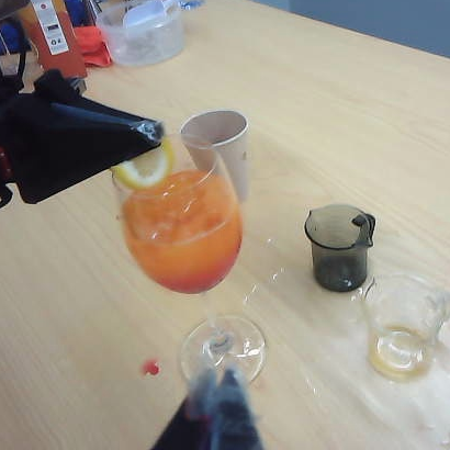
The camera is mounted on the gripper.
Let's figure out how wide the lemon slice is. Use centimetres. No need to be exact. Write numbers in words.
two centimetres
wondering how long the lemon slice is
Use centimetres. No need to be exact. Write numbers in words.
four centimetres
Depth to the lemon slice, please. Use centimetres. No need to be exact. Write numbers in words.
thirty-one centimetres
